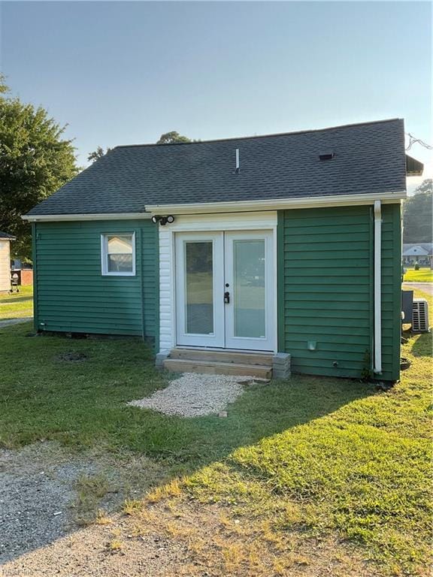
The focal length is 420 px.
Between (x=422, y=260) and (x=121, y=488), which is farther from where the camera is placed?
(x=422, y=260)

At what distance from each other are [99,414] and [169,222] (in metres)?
3.35

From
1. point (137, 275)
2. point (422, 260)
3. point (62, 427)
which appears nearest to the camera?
point (62, 427)

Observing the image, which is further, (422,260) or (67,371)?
(422,260)

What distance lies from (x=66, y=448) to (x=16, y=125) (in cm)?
2458

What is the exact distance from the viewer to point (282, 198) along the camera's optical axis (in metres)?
6.16

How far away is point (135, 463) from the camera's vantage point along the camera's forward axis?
3.56m

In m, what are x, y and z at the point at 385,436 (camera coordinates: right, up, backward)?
(1.61, -1.42, -4.01)

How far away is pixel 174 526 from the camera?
8.85 ft

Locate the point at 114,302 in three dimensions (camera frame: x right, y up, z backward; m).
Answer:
(-2.29, -0.31, -9.45)

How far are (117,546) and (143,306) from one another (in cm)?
684

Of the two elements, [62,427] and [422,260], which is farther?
[422,260]

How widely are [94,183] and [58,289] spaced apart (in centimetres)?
280

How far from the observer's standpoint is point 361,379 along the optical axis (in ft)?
19.3

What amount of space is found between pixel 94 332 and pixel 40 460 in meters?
6.12

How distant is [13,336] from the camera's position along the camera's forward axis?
9.68 meters

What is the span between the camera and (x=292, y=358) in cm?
630

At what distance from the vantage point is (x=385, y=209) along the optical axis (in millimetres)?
5734

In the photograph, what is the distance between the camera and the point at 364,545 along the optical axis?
2.48 m

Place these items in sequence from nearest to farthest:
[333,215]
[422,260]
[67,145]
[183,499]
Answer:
[183,499] → [333,215] → [67,145] → [422,260]

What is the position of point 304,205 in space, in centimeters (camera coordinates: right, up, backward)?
(128, 121, -610)

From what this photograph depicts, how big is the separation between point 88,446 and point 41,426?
796 mm

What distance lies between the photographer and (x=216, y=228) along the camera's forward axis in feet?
22.0
